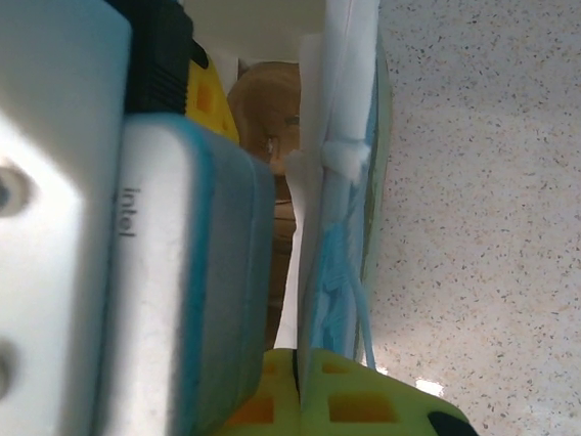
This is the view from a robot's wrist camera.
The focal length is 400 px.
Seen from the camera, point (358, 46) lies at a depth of 3.1 inches.
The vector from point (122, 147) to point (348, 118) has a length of 2.0 inches.
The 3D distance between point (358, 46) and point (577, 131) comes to 11.6 inches.
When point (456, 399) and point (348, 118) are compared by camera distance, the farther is point (456, 399).
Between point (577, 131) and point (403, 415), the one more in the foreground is point (403, 415).
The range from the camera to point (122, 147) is 1.7 inches.
